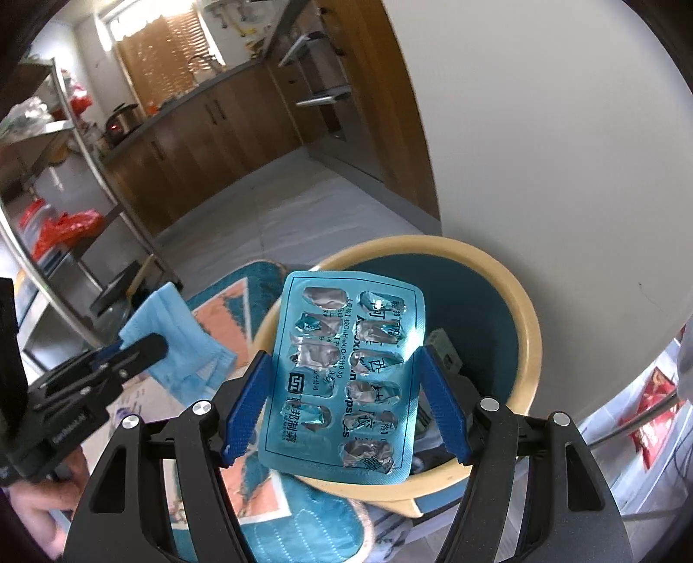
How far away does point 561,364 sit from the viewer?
0.206 m

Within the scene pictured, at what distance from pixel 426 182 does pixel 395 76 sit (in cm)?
23.4

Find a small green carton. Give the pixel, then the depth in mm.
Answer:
(444, 347), 339 mm

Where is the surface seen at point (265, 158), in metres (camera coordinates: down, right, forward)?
(-0.807, -0.515, 1.491)

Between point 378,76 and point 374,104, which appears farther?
point 374,104

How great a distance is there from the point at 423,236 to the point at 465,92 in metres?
0.158

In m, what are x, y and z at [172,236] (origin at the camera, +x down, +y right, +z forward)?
(-0.346, -1.199, 1.524)

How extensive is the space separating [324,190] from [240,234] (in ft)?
1.381

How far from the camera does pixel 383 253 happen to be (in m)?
0.295

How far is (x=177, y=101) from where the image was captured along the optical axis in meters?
1.037

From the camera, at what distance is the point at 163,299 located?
0.145m

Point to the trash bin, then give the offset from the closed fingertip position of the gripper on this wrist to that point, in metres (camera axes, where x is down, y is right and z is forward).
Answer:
[526, 329], offset (-0.004, 0.135, 0.038)

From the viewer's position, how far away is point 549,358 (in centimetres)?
22.4

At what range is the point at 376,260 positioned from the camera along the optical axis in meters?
0.300

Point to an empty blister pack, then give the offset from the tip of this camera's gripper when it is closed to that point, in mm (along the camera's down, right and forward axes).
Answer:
[347,381], offset (3, -1, -24)

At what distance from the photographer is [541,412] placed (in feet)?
0.883

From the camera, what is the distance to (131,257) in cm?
113.4

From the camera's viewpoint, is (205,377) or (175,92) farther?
(175,92)

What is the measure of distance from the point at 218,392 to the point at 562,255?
24.1cm
